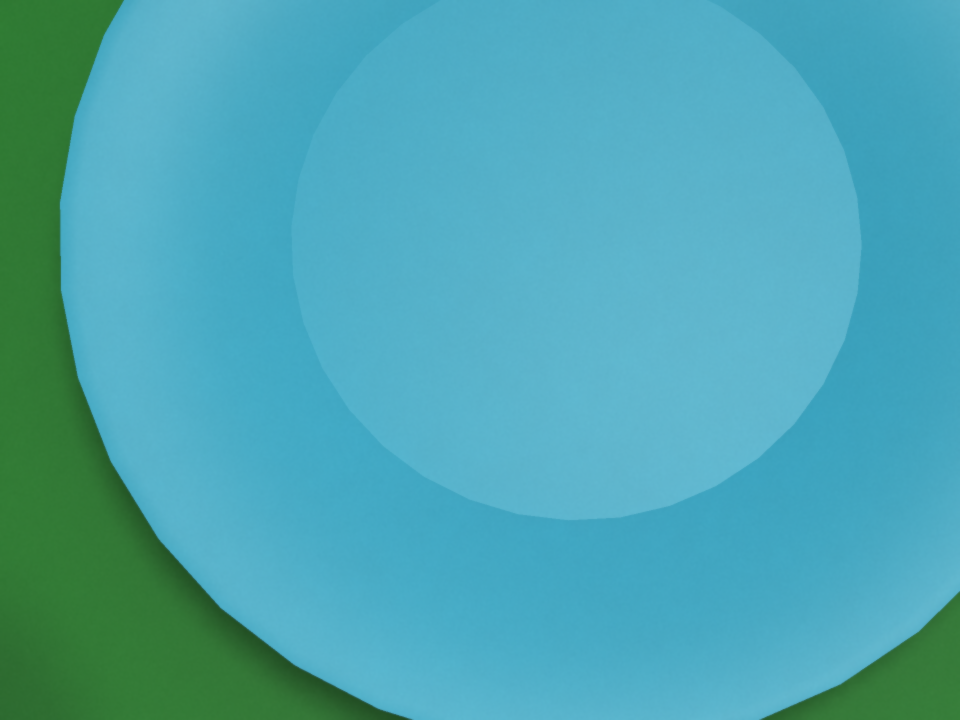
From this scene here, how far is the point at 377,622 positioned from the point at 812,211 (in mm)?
110

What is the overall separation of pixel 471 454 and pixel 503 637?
0.04 meters

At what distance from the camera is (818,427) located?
1.111 ft

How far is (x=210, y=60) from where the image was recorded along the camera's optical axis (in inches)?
13.63

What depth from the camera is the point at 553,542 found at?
1.099ft

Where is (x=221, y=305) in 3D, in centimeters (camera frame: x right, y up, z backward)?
(-4.7, 1.0, -34.0)

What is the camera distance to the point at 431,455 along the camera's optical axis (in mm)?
340

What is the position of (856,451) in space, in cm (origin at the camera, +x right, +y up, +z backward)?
(6.7, -1.6, -33.4)

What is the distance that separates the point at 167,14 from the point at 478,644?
0.418 ft

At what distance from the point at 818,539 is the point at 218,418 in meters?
0.11

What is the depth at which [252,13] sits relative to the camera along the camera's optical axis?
0.35 meters

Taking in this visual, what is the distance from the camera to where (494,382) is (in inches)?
13.48

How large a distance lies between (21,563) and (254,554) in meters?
0.05

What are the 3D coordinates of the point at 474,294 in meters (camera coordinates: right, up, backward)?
(-0.001, 0.012, -0.346)

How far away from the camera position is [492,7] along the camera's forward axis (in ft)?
1.17

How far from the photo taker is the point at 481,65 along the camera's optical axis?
0.35m

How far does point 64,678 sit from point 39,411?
0.160 ft

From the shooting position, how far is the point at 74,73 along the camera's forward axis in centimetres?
35.9
